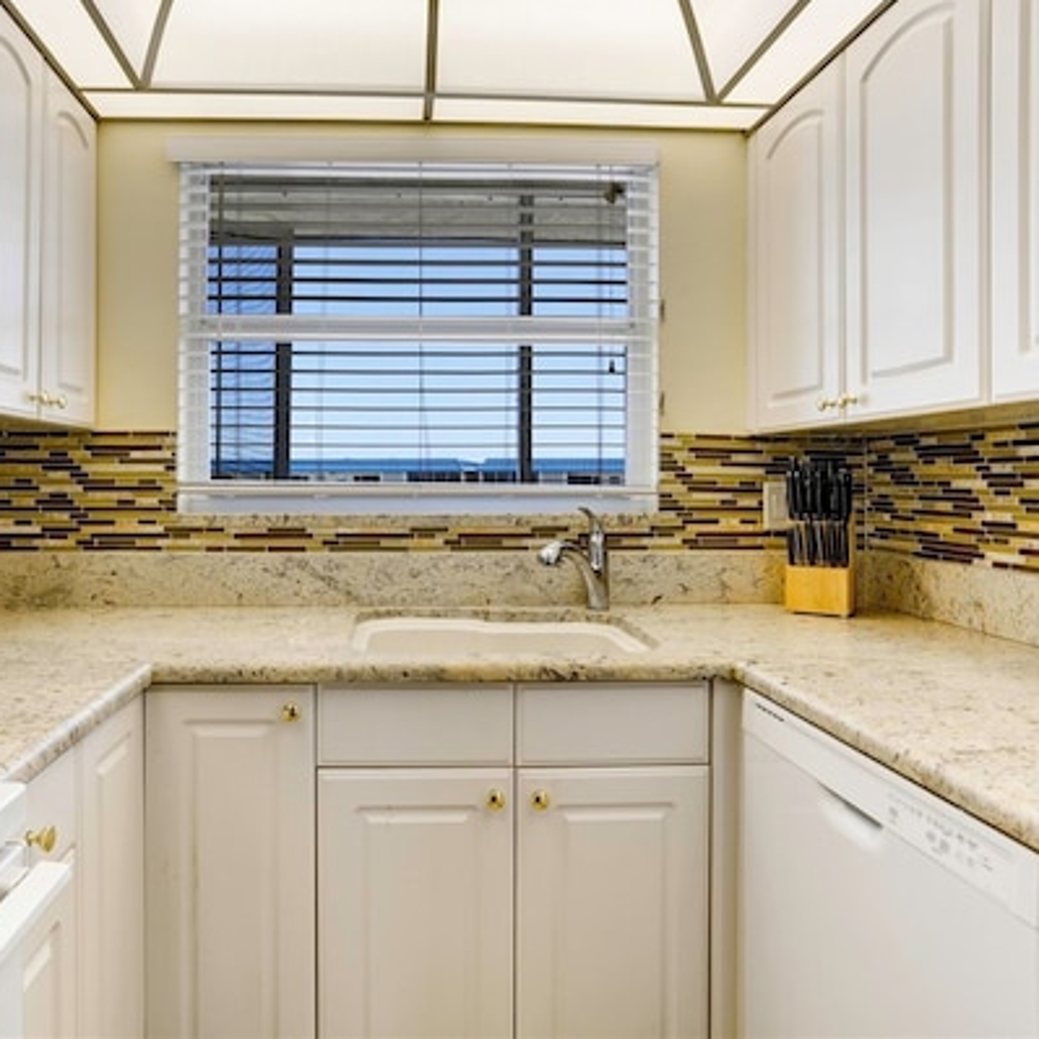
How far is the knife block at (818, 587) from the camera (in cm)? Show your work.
Edge pixels: (782, 590), (854, 590)
Actual size ~ 16.8 cm
Size in pixels = 854 - 782 = 72 px
Focal length ~ 810 px
Distance from the camera = focal length * actual size / size in pixels = 810 * 16.8 / 72 = 189.0 cm
